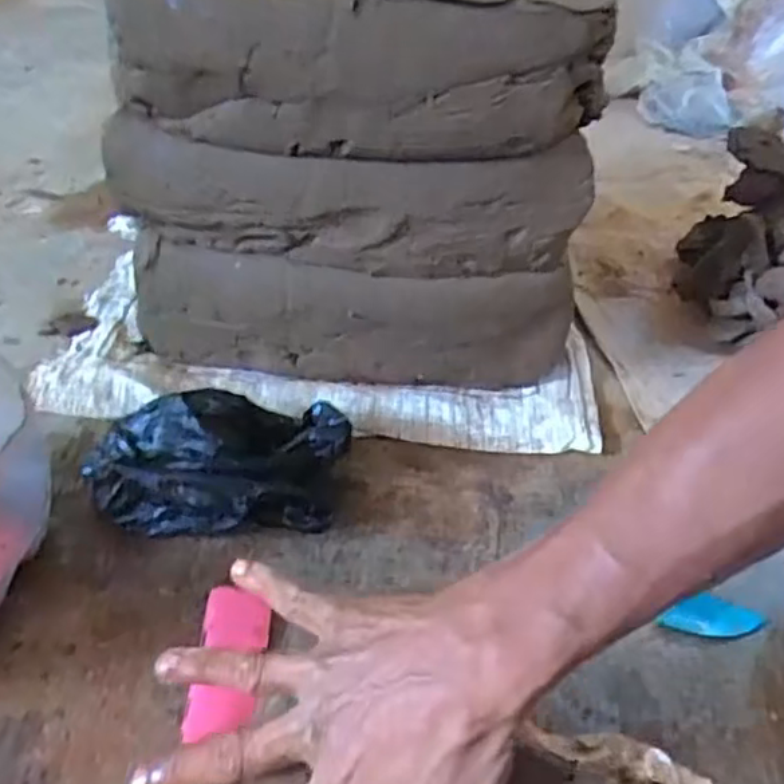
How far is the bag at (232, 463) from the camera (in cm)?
65.1
